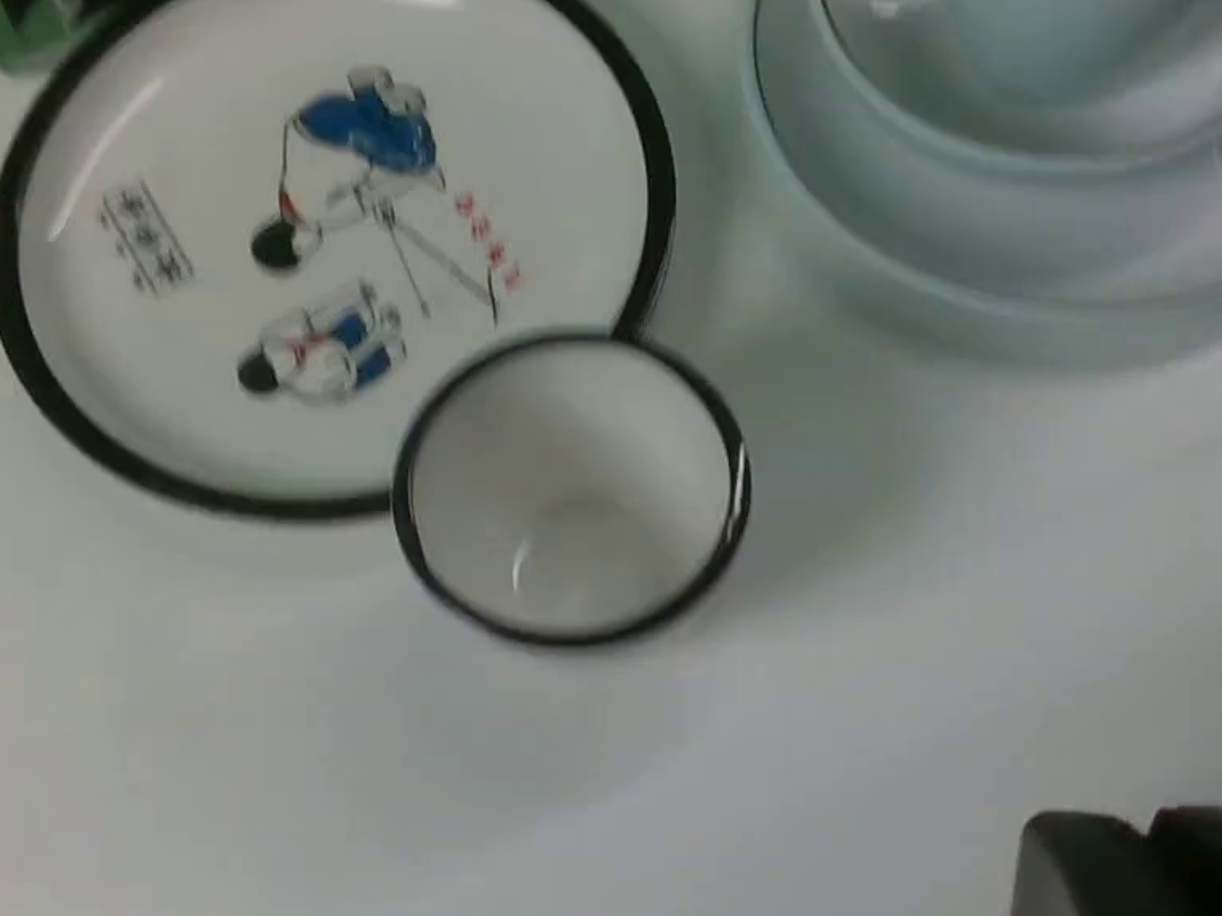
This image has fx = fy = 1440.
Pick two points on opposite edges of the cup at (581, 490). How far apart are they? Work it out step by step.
True size ≈ 7.7 cm
Edges: (393, 490), (750, 490)
Apparent size = 750 − 393 = 357 px
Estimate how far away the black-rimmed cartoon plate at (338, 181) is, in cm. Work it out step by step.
True size ≈ 18.7 cm
Edges: (45, 412), (592, 15)
Apparent size = √((592 − 45)² + (412 − 15)²) = 676 px
Depth = focal length × true size ÷ apparent size = 1440 × 18.7 ÷ 676 = 39.8 cm
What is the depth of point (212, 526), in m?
0.40
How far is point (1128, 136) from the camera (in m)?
0.38
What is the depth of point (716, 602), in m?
0.38
